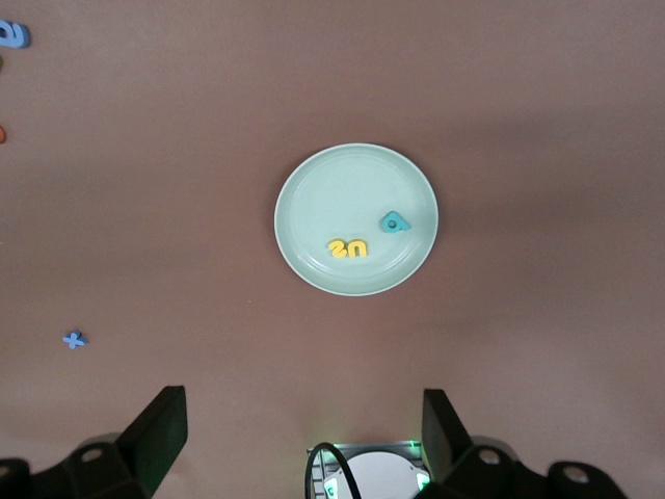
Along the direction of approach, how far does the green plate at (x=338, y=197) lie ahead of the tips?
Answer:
34 cm ahead.
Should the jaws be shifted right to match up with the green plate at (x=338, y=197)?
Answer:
yes
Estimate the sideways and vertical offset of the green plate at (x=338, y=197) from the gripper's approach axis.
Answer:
The gripper should go 2 cm to the right and 9 cm up.
